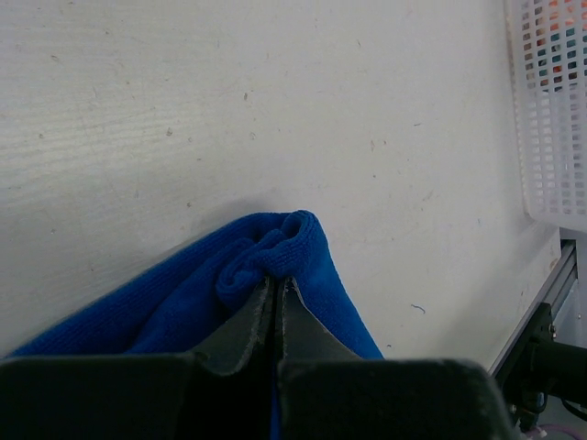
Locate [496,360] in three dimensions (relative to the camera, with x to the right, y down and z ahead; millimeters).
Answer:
(222, 155, 398)

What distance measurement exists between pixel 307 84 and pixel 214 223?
9.6 cm

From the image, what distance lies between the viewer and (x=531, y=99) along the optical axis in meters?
0.403

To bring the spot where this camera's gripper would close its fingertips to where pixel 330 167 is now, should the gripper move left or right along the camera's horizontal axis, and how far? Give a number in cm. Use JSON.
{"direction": "right", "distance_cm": 2.7}

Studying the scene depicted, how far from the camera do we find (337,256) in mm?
217

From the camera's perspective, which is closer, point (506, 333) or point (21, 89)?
point (21, 89)

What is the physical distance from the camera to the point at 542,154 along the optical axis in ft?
1.347

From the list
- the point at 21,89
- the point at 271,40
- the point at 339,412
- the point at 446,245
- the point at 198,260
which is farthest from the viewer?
the point at 446,245

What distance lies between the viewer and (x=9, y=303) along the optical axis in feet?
0.371

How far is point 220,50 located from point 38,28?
0.227ft

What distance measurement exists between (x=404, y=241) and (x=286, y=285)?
161 millimetres

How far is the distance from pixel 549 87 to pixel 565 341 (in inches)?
17.30

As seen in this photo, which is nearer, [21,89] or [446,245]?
[21,89]

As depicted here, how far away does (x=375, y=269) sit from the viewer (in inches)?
9.60

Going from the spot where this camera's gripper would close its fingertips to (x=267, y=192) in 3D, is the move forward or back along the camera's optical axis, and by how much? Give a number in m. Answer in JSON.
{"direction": "forward", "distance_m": 0.033}

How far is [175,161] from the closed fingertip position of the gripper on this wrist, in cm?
6.6

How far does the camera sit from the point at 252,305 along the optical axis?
0.108 metres

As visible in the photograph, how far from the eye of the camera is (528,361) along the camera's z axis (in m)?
0.423

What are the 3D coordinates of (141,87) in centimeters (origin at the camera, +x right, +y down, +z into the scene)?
(-6.2, -5.3, 14.0)

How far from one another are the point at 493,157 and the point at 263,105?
0.307 m

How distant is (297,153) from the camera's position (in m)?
0.195

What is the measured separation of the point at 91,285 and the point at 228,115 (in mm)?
92

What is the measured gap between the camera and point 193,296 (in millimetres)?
141

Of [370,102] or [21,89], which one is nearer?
[21,89]

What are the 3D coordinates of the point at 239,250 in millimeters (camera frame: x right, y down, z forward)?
(-26, 12, 154)

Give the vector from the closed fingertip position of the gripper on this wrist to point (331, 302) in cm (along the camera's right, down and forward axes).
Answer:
(2.2, 1.1, 1.0)

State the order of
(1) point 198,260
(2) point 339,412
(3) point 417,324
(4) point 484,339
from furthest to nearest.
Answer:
1. (4) point 484,339
2. (3) point 417,324
3. (1) point 198,260
4. (2) point 339,412
